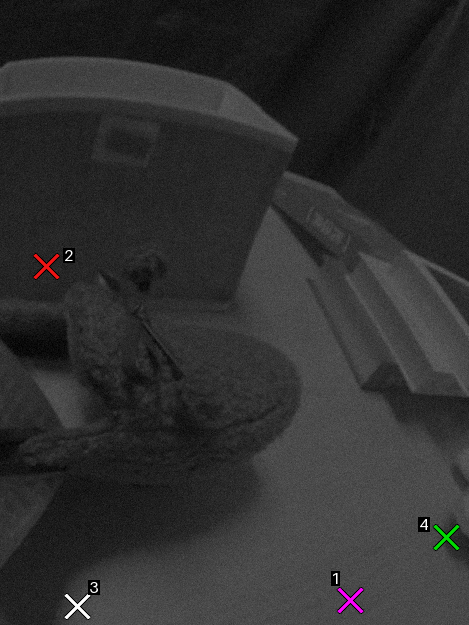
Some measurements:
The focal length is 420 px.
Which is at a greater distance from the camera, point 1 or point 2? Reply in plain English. Point 2.
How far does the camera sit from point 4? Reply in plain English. Around 30 cm.
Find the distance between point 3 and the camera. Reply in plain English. 17 cm.
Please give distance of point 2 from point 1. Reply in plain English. Looks like 35 cm.
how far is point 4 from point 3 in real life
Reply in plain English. About 36 cm.
